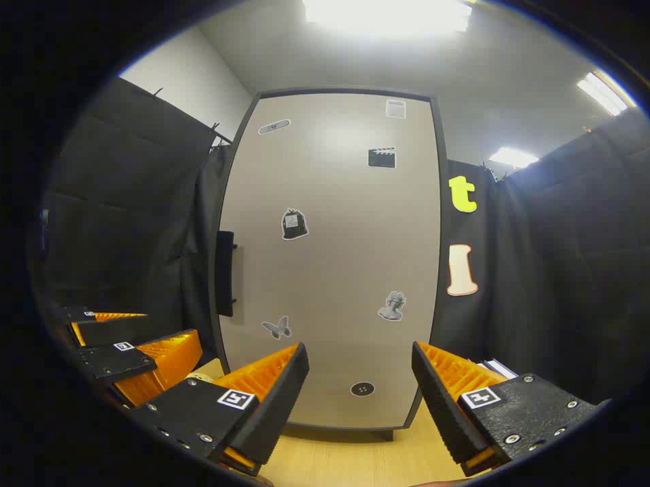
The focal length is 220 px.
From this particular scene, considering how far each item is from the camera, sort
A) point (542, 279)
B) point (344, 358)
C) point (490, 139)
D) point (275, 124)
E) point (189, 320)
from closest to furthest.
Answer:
point (344, 358)
point (275, 124)
point (542, 279)
point (189, 320)
point (490, 139)

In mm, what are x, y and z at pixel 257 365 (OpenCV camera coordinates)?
(-45, 83, 109)

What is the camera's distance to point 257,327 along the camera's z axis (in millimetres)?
334

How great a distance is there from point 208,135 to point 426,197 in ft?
5.538

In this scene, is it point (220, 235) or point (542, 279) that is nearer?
point (220, 235)

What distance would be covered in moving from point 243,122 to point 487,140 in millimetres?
2660

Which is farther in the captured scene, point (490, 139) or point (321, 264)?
point (490, 139)

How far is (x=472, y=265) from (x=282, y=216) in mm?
984

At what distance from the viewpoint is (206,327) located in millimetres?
974

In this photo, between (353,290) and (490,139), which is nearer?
(353,290)

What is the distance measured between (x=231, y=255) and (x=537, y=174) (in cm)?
109.7

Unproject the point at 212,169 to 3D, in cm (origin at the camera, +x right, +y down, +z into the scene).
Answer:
(-79.3, -56.7, 126.4)

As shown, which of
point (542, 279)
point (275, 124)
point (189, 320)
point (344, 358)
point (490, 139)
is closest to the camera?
point (344, 358)

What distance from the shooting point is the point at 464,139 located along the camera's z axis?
190.8 centimetres

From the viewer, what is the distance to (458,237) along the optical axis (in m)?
1.043

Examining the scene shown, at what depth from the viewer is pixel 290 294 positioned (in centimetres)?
32.9

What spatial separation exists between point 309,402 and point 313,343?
6.29 inches

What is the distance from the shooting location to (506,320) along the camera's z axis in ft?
1.950

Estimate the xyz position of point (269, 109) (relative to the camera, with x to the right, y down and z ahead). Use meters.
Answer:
(-0.131, -0.319, 0.365)

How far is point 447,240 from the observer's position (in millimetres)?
287

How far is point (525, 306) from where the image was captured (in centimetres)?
52.1

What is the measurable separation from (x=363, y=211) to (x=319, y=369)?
305mm

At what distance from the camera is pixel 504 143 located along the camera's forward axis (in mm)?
1591
